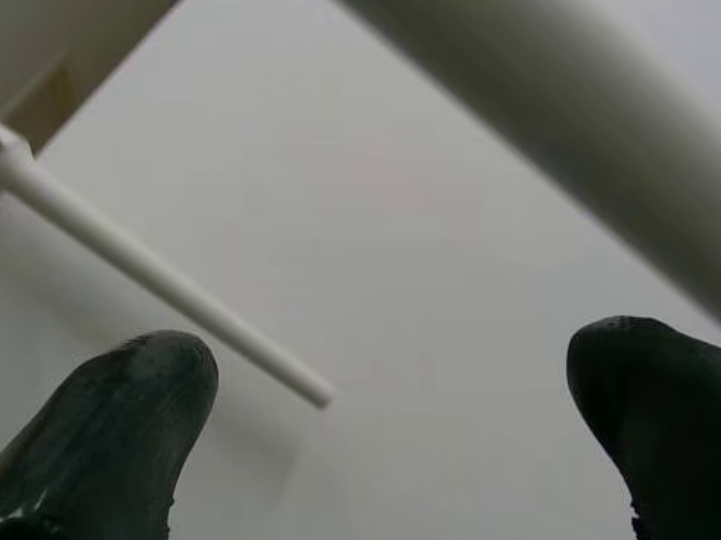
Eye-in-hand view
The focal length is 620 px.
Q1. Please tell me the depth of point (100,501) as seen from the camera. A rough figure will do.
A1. 6 centimeters

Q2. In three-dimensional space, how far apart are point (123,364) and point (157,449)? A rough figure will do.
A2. 1 centimeter

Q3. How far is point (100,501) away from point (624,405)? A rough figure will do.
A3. 7 centimeters

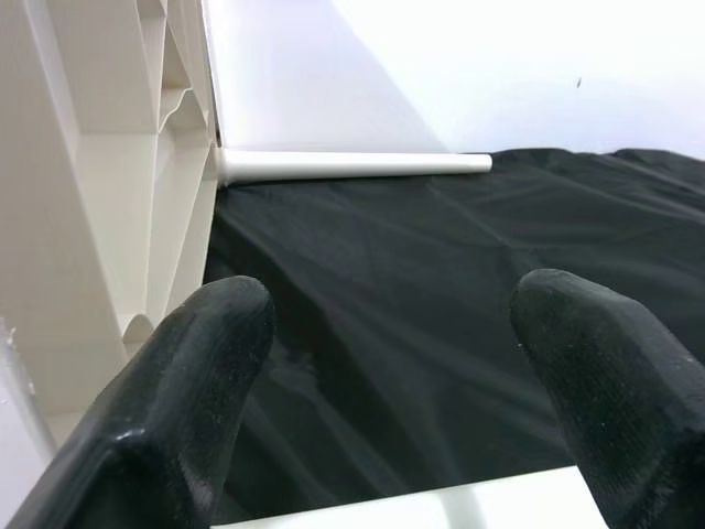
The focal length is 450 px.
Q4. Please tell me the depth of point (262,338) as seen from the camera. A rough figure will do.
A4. 9 centimeters

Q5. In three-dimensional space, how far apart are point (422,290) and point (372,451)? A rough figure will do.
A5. 18 centimeters

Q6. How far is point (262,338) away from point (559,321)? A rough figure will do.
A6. 6 centimeters

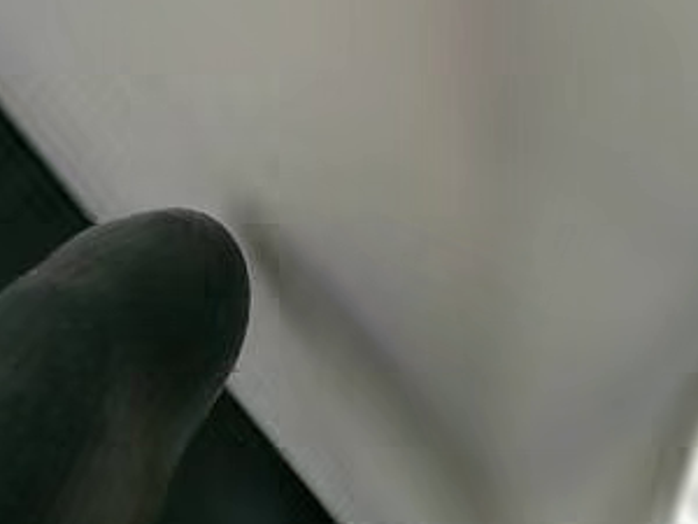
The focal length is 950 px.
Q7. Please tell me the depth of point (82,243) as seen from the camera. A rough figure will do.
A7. 9 centimeters

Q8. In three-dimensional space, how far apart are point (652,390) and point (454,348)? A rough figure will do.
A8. 2 centimeters

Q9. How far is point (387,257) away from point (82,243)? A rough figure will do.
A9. 3 centimeters

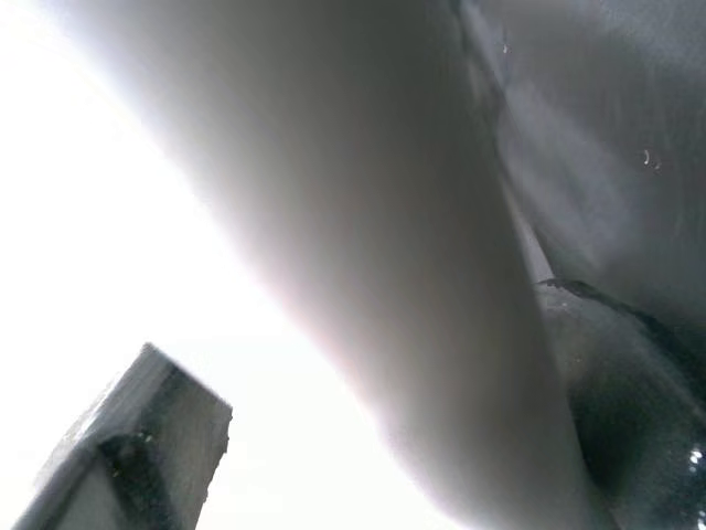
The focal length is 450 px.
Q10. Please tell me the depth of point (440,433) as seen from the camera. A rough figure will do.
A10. 6 centimeters

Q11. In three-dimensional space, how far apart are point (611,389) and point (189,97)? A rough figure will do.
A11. 9 centimeters

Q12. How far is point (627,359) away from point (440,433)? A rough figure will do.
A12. 3 centimeters

